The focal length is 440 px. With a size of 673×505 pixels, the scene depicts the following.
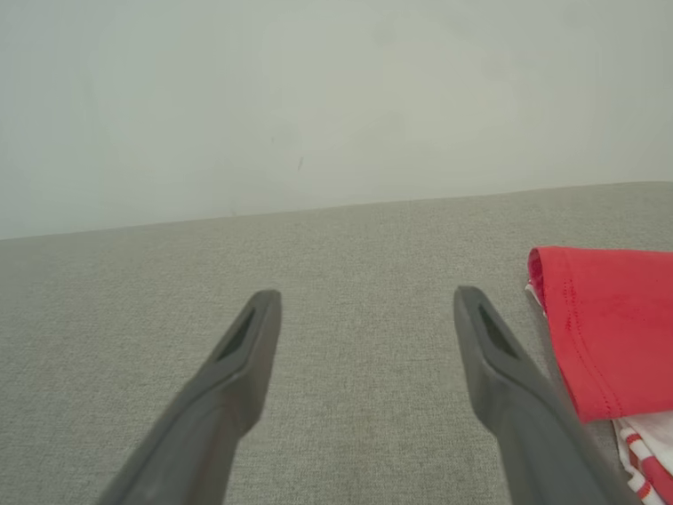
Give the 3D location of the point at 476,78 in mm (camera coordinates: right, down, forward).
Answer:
(181, -224, 560)

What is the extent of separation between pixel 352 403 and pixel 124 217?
1.978ft

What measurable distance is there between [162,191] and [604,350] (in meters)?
0.642

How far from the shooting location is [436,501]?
185 millimetres

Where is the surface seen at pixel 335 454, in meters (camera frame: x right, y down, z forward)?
(-0.001, 0.103, 0.214)

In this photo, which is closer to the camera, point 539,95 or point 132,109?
point 539,95

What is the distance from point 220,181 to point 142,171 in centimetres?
11.4

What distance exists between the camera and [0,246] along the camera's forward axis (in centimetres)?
52.2

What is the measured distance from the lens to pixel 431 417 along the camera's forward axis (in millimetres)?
221

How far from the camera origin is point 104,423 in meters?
0.254

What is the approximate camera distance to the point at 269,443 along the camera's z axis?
0.740ft

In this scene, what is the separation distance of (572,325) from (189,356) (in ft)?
0.776

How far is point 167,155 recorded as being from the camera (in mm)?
662

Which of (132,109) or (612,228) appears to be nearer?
(612,228)

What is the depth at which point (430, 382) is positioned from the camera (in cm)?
23.9

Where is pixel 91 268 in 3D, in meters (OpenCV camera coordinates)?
(-0.223, 0.015, 0.421)

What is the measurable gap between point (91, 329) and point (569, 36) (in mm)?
599

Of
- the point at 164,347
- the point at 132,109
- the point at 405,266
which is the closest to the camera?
the point at 164,347

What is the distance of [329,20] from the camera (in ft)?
1.823

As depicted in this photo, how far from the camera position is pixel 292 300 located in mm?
325

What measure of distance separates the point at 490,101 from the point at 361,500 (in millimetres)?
527

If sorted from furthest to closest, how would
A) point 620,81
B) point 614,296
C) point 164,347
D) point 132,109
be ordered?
point 132,109
point 620,81
point 164,347
point 614,296

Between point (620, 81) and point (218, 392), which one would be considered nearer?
point (218, 392)
